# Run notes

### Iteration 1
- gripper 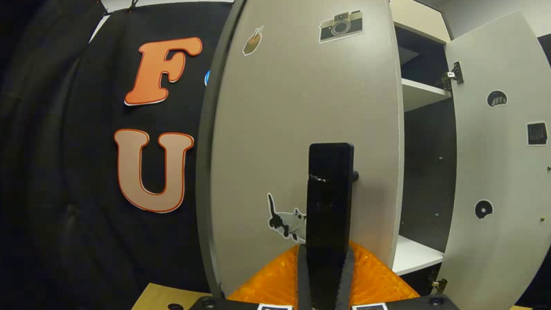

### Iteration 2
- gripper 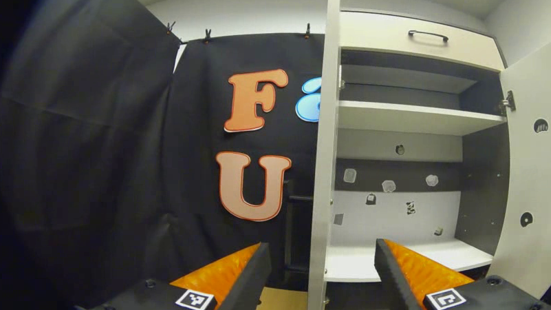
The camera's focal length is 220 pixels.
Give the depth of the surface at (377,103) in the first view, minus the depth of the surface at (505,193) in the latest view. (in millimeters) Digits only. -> -153
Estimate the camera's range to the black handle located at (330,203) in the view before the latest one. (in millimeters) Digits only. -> 114
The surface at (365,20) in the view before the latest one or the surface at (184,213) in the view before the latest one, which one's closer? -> surface at (365,20) in the view before the latest one
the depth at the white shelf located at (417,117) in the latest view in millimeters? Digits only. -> 382
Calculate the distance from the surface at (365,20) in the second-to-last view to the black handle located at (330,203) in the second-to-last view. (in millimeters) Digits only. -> 160
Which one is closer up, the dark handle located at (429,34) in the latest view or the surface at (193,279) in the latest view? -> surface at (193,279) in the latest view
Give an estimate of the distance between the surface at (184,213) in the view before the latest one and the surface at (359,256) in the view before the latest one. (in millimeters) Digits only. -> 655
